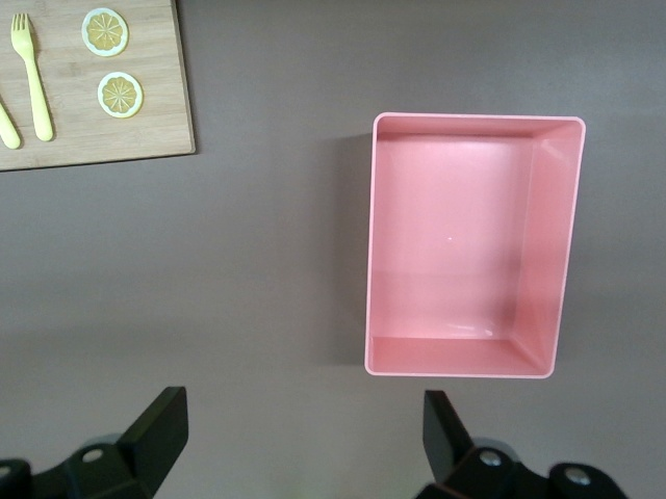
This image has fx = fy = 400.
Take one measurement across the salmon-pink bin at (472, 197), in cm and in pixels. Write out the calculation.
Real size ≈ 25.2 cm
Edge pixels: (370, 242), (569, 249)
Size in pixels = sqrt((569 - 370)^2 + (249 - 242)^2) = 199 px
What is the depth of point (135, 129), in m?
0.546
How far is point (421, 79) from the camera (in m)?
0.538
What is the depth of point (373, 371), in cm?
50.7
